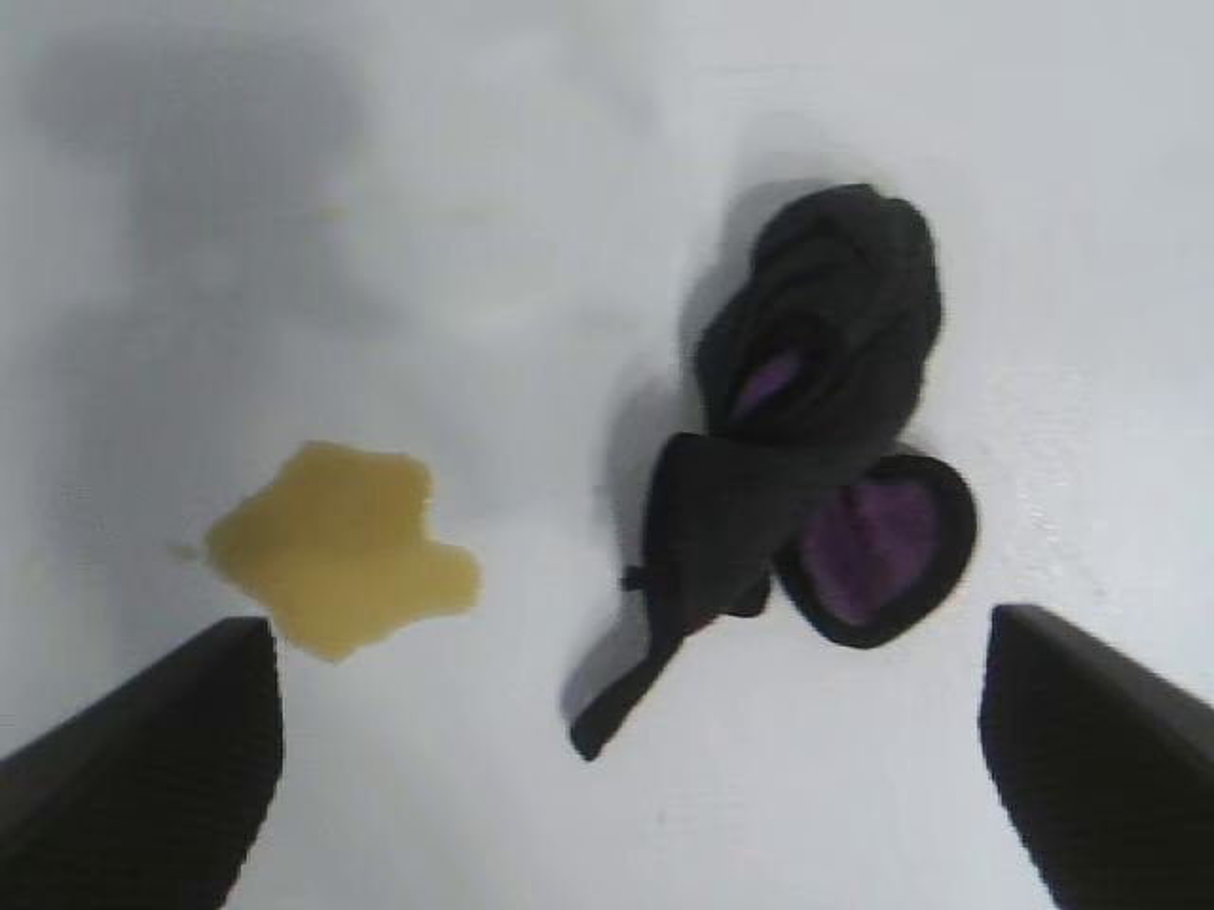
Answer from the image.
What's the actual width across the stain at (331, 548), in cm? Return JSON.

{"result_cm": 5.8}

